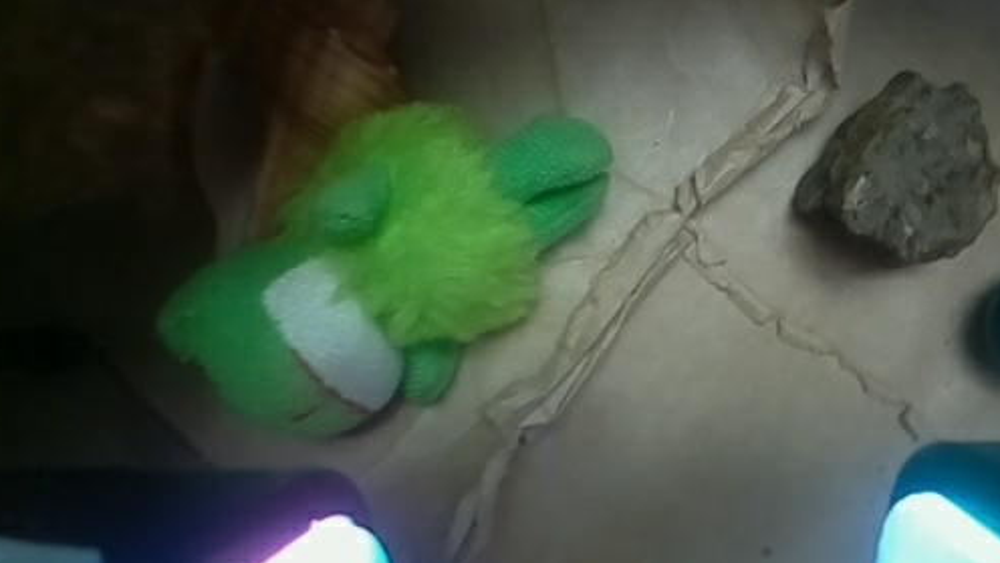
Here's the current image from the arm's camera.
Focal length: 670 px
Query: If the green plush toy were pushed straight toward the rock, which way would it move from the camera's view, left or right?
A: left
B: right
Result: B
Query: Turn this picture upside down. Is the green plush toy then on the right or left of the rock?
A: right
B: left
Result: A
